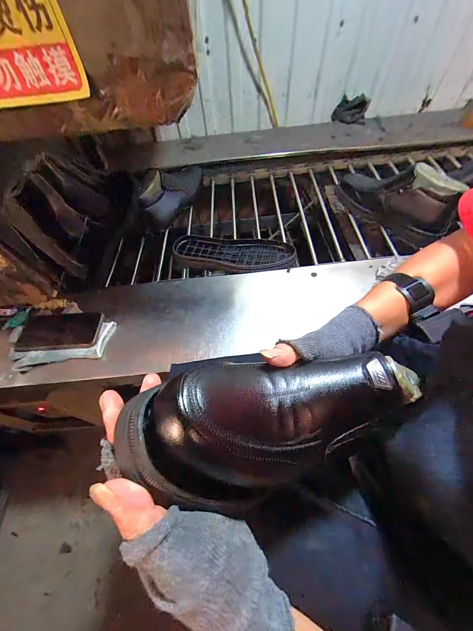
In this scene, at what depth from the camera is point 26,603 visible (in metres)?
0.86

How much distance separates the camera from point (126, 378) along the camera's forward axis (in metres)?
0.49

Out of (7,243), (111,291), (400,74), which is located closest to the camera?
(7,243)

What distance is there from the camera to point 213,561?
162 millimetres

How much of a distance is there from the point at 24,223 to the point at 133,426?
0.56 m

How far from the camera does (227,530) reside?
0.19 metres

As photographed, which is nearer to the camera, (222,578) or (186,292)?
(222,578)

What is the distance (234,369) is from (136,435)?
3.40 inches

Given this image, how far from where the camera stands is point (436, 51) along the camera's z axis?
2.547 ft

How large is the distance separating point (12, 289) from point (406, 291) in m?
0.72

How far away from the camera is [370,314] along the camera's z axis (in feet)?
1.05

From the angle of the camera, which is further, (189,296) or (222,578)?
(189,296)

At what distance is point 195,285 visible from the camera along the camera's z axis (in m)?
0.57

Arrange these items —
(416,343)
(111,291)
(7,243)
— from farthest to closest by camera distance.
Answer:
(111,291), (7,243), (416,343)

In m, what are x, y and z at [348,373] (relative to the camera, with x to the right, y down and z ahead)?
(0.102, 0.053, 0.238)

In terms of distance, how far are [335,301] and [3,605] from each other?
136.6 centimetres

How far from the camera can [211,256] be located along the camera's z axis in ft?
2.11

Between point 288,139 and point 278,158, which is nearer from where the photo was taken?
point 278,158

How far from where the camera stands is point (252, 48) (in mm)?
716

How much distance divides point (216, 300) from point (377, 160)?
2.316ft

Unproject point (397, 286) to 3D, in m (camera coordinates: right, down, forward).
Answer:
(0.209, -0.038, 0.340)

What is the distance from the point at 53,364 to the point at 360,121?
3.613ft

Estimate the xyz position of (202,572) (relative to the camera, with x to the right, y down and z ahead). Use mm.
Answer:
(-21, 154, 156)
